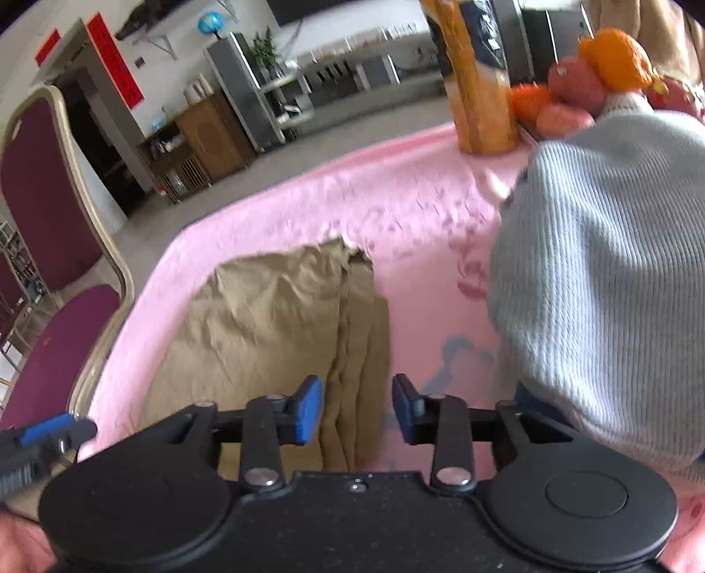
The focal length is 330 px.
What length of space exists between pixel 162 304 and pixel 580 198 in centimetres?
51.7

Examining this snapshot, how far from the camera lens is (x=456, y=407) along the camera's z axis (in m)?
0.09

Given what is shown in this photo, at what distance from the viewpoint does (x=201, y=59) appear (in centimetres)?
167.4

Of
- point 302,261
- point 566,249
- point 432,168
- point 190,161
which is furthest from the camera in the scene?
point 190,161

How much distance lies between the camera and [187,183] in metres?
2.13

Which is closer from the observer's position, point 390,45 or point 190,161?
point 390,45

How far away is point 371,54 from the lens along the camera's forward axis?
1692mm

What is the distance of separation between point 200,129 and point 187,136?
0.388ft

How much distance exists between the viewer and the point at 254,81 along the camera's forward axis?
5.756 ft

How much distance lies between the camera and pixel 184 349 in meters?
0.27

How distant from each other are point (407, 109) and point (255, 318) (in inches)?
81.70

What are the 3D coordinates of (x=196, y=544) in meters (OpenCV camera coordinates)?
(-0.026, 0.039, 0.038)

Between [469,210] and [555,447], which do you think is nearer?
[555,447]

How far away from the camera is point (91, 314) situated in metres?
0.45

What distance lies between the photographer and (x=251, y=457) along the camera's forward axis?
0.203 ft

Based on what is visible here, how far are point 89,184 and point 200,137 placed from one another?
6.103 ft

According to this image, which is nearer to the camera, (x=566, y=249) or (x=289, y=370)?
(x=566, y=249)

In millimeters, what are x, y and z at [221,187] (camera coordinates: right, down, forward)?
(-970, -826, 2051)

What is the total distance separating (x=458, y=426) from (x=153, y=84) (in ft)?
9.66

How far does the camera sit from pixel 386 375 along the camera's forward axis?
0.23m

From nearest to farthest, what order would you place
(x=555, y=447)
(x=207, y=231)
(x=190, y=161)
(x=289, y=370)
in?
(x=555, y=447)
(x=289, y=370)
(x=207, y=231)
(x=190, y=161)

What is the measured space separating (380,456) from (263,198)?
490 millimetres

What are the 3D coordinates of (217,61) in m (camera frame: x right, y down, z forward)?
(-0.957, -1.639, 1.597)
